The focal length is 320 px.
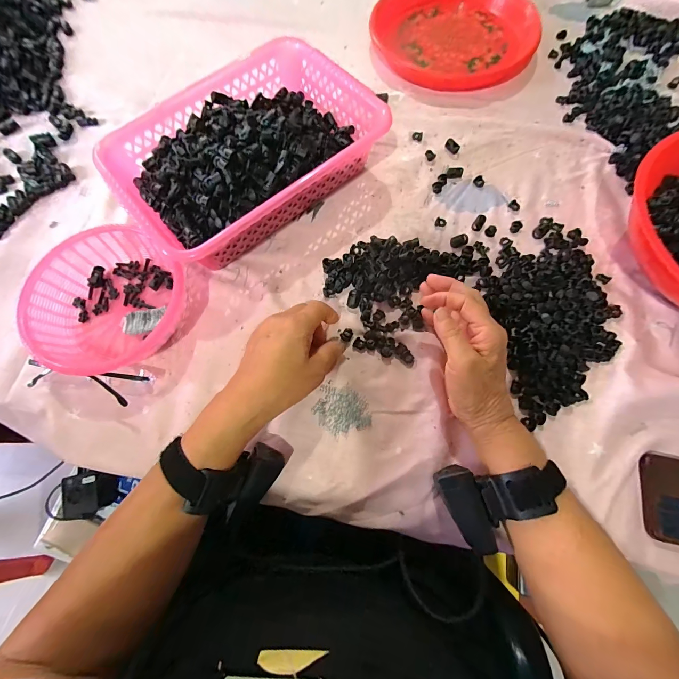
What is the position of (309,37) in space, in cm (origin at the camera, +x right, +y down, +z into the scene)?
(-4.9, -49.6, 52.9)

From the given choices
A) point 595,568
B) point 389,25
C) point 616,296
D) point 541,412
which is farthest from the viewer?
point 389,25

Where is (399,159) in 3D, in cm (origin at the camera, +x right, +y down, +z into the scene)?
(8.3, -24.9, 44.7)

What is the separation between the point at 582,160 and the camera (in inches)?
17.34

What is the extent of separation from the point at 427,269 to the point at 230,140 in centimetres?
26.6

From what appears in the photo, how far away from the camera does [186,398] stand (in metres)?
0.35

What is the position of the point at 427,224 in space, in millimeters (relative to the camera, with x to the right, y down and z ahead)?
(113, -147, 414)

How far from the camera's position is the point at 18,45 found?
51.8 cm

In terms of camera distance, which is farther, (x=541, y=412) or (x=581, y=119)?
(x=581, y=119)

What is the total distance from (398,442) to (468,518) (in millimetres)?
87

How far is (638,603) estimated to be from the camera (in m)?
0.22

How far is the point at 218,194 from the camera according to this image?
352mm

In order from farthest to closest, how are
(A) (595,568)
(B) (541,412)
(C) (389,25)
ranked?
(C) (389,25) → (B) (541,412) → (A) (595,568)

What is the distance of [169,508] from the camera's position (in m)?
0.25

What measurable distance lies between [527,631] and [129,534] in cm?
35.9

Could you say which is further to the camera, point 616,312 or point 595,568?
point 616,312

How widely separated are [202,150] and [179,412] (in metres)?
0.29

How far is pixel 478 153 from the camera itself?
44.7 cm

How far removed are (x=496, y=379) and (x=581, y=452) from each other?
134 millimetres

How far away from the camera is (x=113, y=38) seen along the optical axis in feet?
1.83

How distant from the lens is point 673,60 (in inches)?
19.71

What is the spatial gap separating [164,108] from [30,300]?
0.28 metres

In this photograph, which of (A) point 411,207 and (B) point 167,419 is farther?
(A) point 411,207
